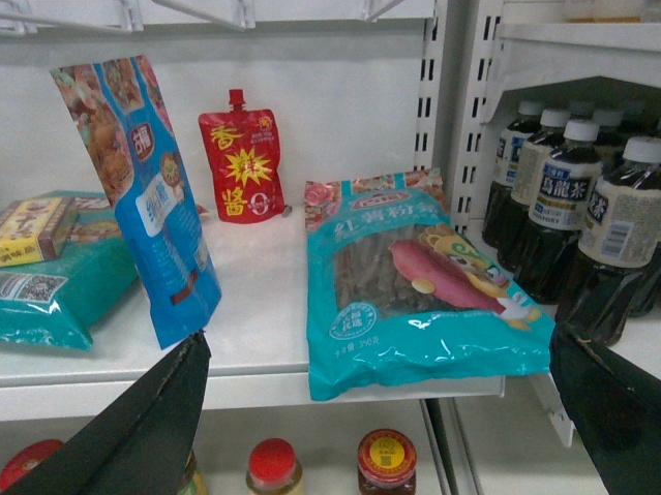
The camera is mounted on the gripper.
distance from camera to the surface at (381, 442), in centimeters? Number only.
50.4
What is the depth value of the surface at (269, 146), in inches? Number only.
22.2
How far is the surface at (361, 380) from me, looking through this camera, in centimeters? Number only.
31.2
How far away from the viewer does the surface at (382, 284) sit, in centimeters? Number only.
37.5
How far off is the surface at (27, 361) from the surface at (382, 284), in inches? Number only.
12.2
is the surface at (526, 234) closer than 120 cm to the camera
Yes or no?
yes
